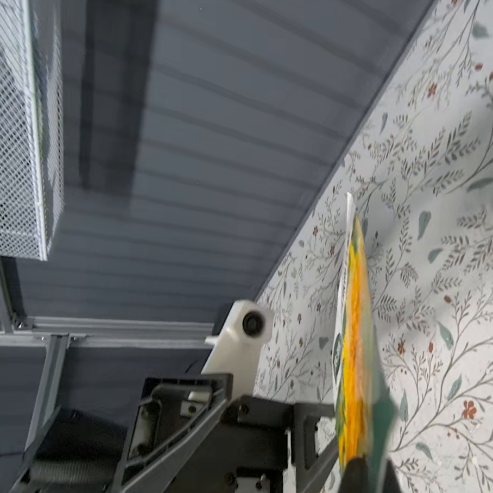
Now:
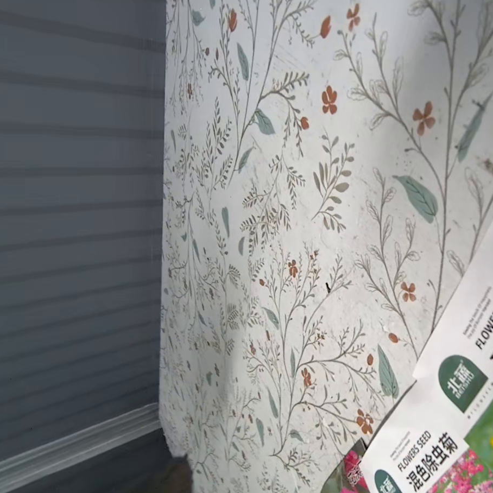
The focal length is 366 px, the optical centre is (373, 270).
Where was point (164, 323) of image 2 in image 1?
[283, 268]
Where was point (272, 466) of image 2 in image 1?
hidden
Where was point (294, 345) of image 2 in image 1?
[466, 374]
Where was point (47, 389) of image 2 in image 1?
[167, 279]
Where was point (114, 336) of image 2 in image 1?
[236, 259]
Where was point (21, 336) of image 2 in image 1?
[174, 230]
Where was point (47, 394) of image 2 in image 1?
[165, 284]
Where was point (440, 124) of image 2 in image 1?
out of view
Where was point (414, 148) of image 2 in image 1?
out of view
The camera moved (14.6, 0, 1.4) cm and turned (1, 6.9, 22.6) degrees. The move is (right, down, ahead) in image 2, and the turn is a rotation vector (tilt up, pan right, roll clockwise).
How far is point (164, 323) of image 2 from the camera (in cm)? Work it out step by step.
In image 1: (283, 268)
Lens distortion: small
Corrected for the turn = (283, 268) rotated by (-1, -6.9, -22.6) degrees = (243, 319)
Shift in x = 243 - 164 = 79 px
Pixels from centre = 243 - 373 = -130 px
Depth = (focal length * move right - pixels from centre * move ahead) / shift = (366 * 14.6 - (-130) * 1.4) / 79 = (5343.6 - (-182)) / 79 = 5525.6 / 79 = 69.9 cm
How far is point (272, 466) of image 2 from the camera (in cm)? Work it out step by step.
In image 1: hidden, so can't triangulate
Depth by eye ≈ 41.6 cm
